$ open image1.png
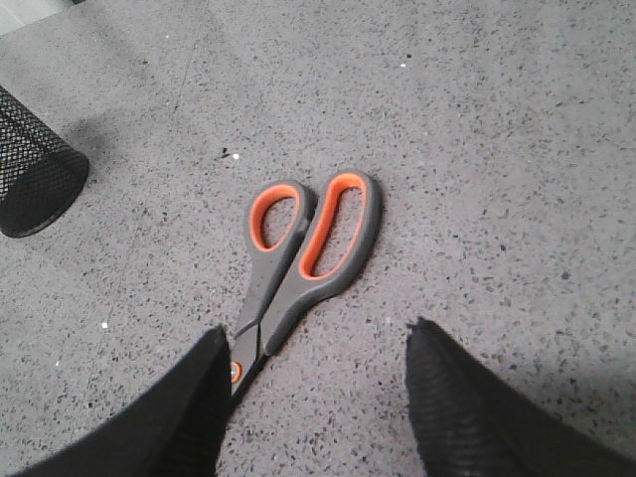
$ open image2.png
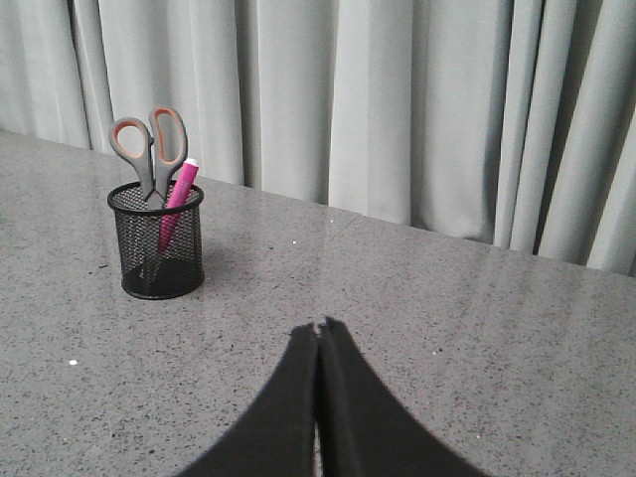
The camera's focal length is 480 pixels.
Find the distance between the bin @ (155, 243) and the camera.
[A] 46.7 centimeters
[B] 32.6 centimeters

[A] 46.7 centimeters

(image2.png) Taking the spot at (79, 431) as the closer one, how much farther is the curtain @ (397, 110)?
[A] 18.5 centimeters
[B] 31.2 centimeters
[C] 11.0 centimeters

[B] 31.2 centimeters

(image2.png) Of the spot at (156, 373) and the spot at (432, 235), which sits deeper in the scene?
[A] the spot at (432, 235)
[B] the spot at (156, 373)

[A] the spot at (432, 235)

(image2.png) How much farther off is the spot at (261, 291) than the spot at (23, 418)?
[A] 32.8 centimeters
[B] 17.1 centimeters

[B] 17.1 centimeters

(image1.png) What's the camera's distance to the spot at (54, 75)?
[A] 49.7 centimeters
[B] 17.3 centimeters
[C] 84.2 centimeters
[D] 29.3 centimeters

[A] 49.7 centimeters

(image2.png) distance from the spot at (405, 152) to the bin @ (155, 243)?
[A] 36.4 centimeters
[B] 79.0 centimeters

[A] 36.4 centimeters

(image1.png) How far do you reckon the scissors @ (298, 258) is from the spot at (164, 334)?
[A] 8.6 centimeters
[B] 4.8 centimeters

[A] 8.6 centimeters

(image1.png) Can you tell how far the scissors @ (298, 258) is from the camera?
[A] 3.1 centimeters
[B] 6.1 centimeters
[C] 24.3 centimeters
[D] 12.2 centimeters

[C] 24.3 centimeters

